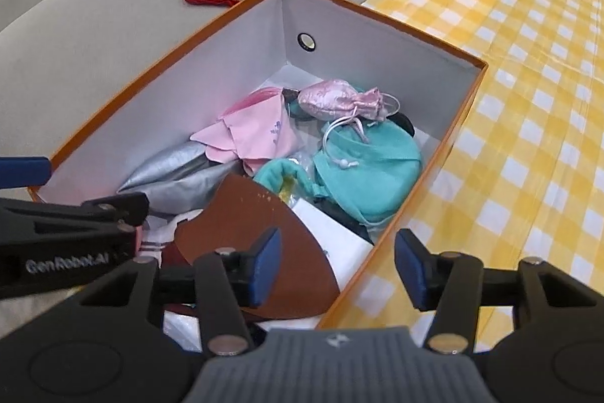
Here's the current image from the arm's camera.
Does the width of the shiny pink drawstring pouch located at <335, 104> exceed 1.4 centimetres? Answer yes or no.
Yes.
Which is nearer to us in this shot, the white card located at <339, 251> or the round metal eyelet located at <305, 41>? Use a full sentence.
Of the round metal eyelet located at <305, 41> and the white card located at <339, 251>, the one nearer the lens is the white card.
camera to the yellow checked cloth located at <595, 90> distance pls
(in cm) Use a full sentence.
The yellow checked cloth located at <595, 90> is at a depth of 43.2 centimetres.
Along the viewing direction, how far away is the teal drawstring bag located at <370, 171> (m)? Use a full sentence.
Measured from the camera, the teal drawstring bag located at <370, 171> is 0.308 metres away.
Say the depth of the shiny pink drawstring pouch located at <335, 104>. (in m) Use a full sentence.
The depth of the shiny pink drawstring pouch located at <335, 104> is 0.317 metres.
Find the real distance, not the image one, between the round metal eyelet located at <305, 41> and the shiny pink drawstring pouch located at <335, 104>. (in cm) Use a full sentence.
The vector from the round metal eyelet located at <305, 41> to the shiny pink drawstring pouch located at <335, 104> has a length of 10.5 centimetres.
